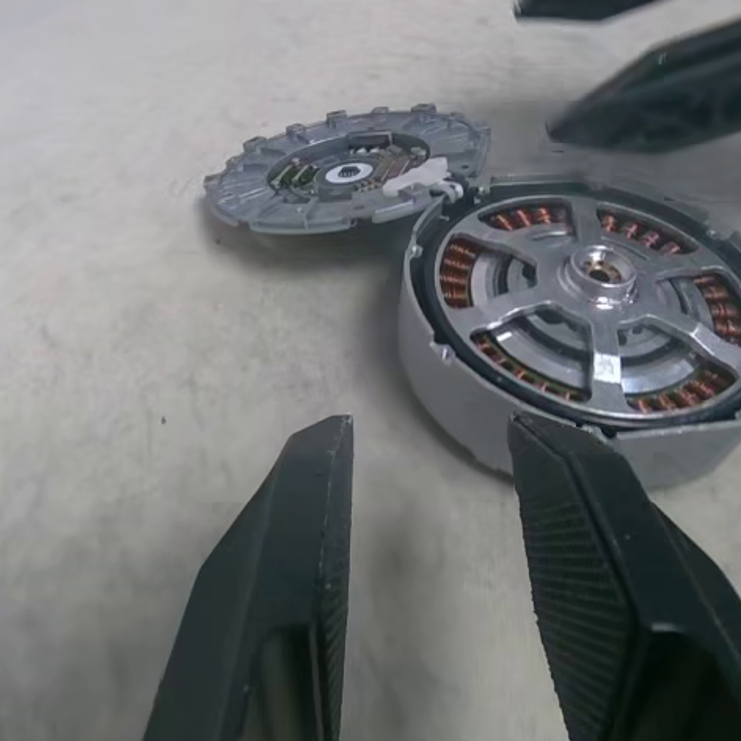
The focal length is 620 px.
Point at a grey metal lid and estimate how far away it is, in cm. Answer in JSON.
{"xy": [311, 179], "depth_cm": 16.1}
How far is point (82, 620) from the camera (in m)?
0.098
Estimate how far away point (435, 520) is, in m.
0.108
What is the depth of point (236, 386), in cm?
13.0
